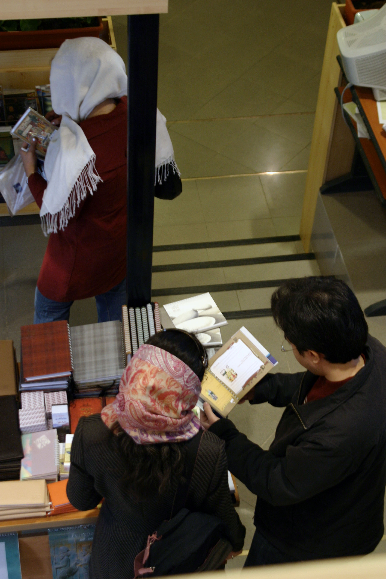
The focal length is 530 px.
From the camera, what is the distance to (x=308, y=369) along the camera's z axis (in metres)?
1.68

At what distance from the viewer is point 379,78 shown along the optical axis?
3139mm

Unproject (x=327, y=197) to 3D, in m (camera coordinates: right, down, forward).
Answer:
(1.03, -0.70, 4.07)

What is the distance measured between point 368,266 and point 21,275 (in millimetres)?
2622

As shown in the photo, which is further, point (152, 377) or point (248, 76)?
point (248, 76)

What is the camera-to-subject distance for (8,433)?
221 centimetres

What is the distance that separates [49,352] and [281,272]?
2404mm

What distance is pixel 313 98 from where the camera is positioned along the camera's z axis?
5.83 m

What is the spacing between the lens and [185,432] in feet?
5.14

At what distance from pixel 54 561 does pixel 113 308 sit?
142 centimetres

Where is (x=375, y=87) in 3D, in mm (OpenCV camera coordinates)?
(1090, -1206, 3176)

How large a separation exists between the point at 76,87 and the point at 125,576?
1.90 m

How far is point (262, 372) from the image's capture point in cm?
223

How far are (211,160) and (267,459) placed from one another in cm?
390

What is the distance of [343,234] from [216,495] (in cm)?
269

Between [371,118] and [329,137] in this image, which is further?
[329,137]

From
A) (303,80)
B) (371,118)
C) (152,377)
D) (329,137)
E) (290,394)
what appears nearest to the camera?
(152,377)

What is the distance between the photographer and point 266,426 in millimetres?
3396

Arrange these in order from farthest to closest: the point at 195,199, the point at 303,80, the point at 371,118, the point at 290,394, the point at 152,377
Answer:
the point at 303,80, the point at 195,199, the point at 371,118, the point at 290,394, the point at 152,377

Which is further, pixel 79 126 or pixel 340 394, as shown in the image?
pixel 79 126

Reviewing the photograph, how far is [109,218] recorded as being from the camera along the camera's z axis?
260 centimetres

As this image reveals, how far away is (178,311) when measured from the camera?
9.00ft

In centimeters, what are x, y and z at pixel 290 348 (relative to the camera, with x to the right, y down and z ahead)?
(69, 42, 378)
